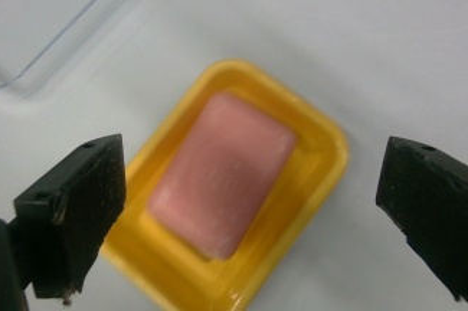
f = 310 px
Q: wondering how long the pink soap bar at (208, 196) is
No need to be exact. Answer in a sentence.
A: The longest side of the pink soap bar at (208, 196) is approximately 8 cm.
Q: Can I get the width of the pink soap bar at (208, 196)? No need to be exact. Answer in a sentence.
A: Edge to edge, the pink soap bar at (208, 196) spans 5 cm.
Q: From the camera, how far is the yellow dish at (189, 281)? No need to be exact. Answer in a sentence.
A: Measured from the camera, the yellow dish at (189, 281) is 18 cm away.
